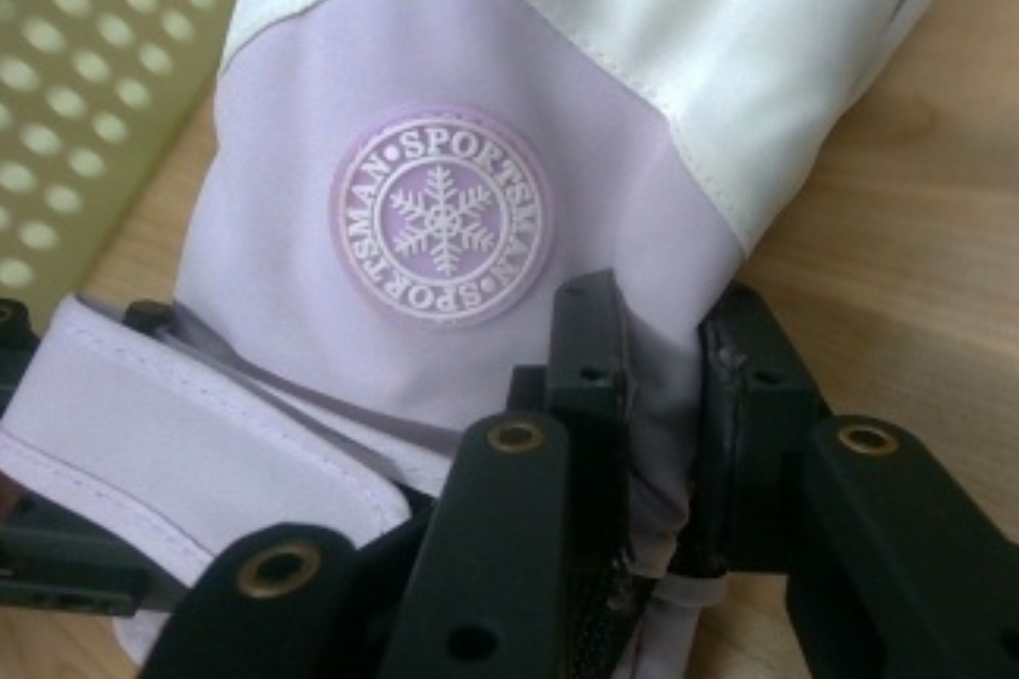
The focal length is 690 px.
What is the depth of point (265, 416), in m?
0.088
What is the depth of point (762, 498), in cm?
7.9
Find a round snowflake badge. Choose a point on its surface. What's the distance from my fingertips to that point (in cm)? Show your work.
Where the fingertips would meet: at (638, 341), depth: about 11.2 cm
Round snowflake badge: at (441, 218), depth: about 9.0 cm
Forward = object depth - fingertip depth = 9.0 - 11.2 = -2.2 cm
Right of the fingertips: about -2.7 cm
Down from the fingertips: about -1.7 cm
Straight-line distance = sqrt(forward^2 + right^2 + down^2) = sqrt((-2.2)^2 + (-2.7)^2 + (-1.7)^2) = 3.9 cm
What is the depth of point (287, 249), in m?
0.093
